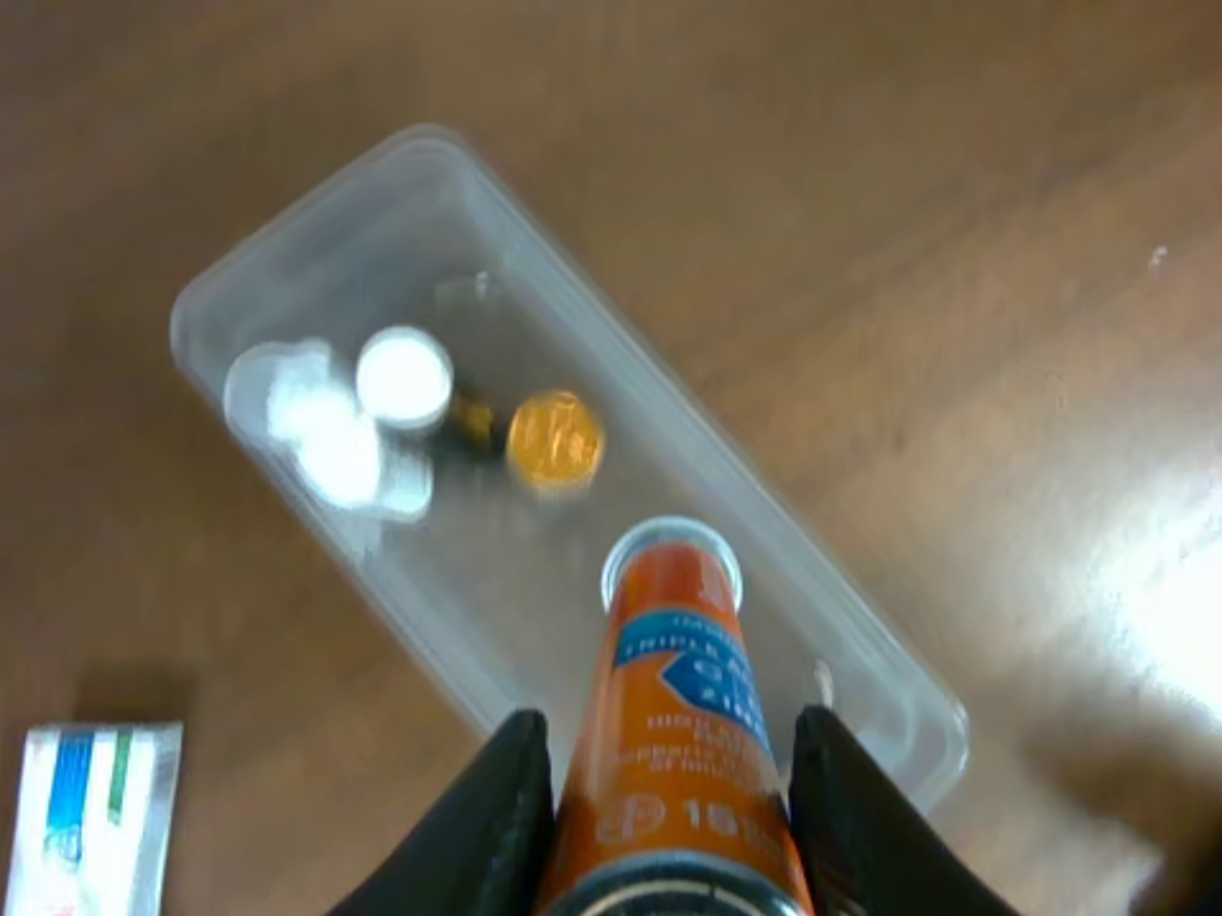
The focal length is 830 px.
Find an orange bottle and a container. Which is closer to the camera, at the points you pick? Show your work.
Orange bottle: pixel (669, 833), depth ≈ 7.4 cm
Container: pixel (534, 340), depth ≈ 41.0 cm
Comparison: 7.4 < 41.0
Closer: orange bottle
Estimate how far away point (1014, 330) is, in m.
0.431
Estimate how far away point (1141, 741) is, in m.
0.403
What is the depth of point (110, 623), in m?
0.374
